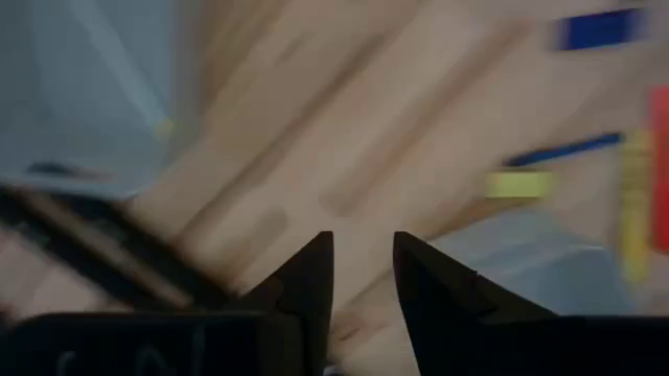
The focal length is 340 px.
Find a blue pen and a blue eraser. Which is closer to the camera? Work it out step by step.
Blue pen: at (609, 139), depth: about 25.6 cm
Blue eraser: at (602, 29), depth: about 22.6 cm
Depths: 22.6 < 25.6
Closer to the camera: blue eraser
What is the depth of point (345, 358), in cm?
35.2
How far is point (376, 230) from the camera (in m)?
0.296
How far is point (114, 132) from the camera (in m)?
0.272
